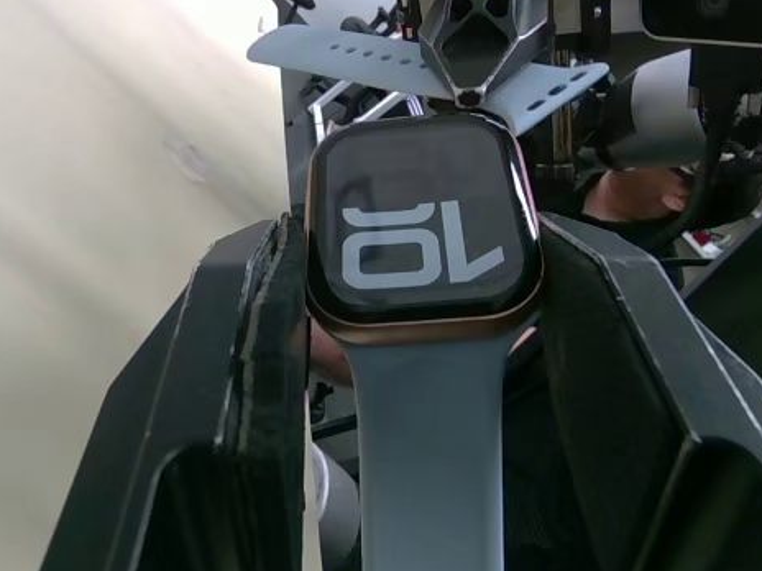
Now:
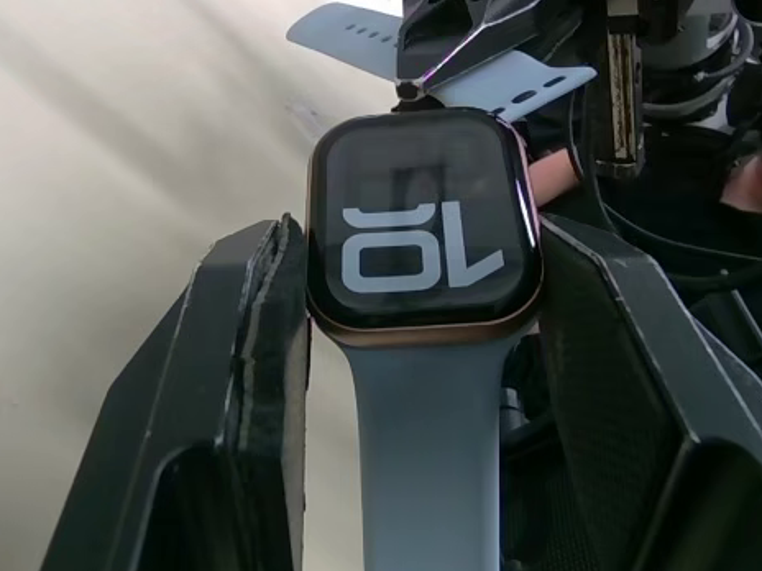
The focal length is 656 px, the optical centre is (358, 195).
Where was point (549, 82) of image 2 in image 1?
moved
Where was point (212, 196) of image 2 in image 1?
[133, 224]
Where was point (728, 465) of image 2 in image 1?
on the gripper
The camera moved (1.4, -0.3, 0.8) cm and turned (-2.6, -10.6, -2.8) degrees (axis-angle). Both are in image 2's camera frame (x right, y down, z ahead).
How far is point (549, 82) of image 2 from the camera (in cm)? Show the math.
Same point in image 1: it moved, so can't triangulate
Depth ≈ 12.3 cm
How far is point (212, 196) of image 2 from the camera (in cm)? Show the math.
Same point in image 1: (133, 224)
Lens distortion: small
Without the rotation = (133, 224) rotated by (2.6, 10.6, 2.8) degrees = (262, 186)
Disparity in x = 262 - 212 = 50 px
Pixels from centre = 262 - 358 = -96 px
Depth = (focal length × move right - pixels from centre × move ahead) / disparity = (656 × 1.4 - (-96) × 0.8) / 50 = (918.4 - (-76.8)) / 50 = 995.2 / 50 = 19.9 cm
